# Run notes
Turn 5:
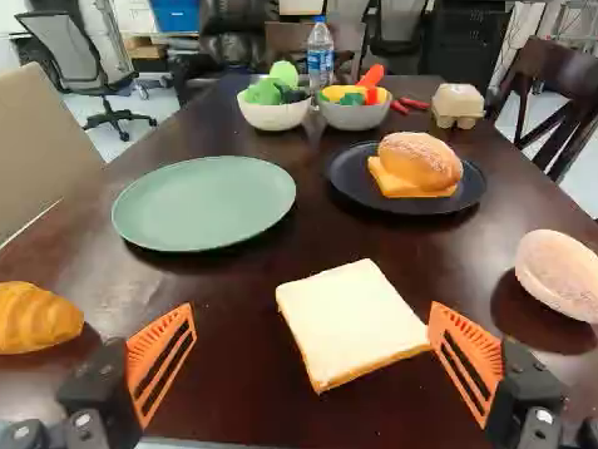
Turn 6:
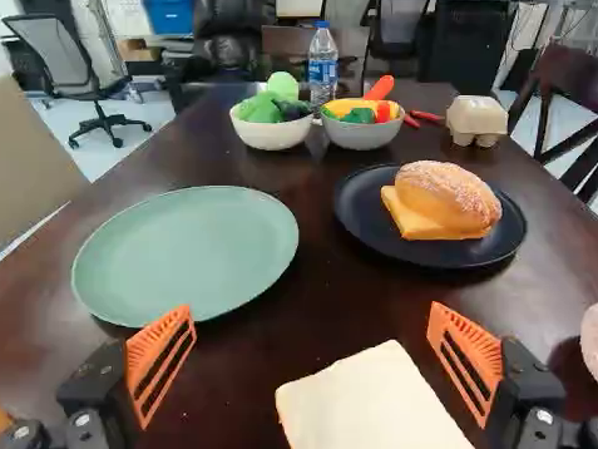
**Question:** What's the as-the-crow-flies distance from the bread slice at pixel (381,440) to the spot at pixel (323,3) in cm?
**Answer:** 294.9

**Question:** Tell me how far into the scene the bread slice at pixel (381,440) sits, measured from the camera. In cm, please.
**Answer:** 18.2

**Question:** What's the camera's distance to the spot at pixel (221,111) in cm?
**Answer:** 83.9

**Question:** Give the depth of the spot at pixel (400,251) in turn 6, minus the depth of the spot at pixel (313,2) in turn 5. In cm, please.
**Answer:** -287.1

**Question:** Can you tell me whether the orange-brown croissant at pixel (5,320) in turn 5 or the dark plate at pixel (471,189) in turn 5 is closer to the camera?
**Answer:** orange-brown croissant

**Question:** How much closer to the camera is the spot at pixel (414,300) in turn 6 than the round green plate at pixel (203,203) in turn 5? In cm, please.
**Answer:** 15.5

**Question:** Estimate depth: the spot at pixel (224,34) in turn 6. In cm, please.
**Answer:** 258.8

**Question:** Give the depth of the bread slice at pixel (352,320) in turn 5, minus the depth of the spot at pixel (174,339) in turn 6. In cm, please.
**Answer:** 10.5

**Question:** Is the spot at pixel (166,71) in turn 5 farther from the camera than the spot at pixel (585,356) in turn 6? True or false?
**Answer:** true

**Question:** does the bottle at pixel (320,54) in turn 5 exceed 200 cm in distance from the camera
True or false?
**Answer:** false

